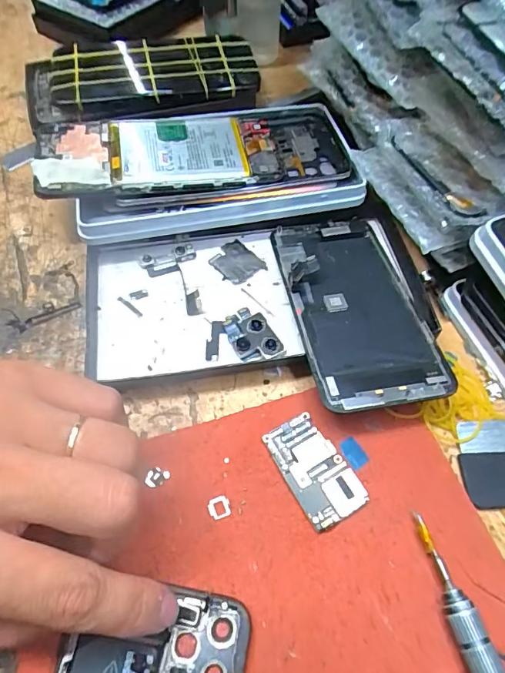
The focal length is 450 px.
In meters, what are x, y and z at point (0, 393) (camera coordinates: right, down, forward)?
(-0.089, 0.020, 0.159)

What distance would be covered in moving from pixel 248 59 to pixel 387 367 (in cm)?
26.6

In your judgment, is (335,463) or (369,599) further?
(335,463)

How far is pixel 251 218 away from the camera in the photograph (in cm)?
27.9

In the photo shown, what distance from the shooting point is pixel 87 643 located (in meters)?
0.174

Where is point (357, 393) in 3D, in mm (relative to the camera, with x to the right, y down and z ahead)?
(50, 27, 212)

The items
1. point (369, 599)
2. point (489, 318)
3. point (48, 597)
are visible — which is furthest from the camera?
point (489, 318)

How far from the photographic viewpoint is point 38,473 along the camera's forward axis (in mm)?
142

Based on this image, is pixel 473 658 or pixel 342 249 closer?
pixel 473 658

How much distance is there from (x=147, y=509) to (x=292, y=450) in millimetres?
72

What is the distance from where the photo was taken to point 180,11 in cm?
38.9

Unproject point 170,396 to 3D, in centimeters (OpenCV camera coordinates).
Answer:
(-4.4, 3.2, 24.0)

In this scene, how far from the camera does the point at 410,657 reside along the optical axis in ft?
0.586

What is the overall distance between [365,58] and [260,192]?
0.093m

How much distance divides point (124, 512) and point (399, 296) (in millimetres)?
182

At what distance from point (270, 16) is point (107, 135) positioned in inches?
6.72

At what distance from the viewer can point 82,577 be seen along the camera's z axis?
0.474ft

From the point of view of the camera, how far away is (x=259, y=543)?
0.200 m

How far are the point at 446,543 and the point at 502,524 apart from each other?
0.031m

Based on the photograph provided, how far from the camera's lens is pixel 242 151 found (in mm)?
292

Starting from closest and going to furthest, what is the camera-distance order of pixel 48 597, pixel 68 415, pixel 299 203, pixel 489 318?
1. pixel 48 597
2. pixel 68 415
3. pixel 489 318
4. pixel 299 203

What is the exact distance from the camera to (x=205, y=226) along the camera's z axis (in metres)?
0.276

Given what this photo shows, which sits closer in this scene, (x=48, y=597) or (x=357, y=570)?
(x=48, y=597)
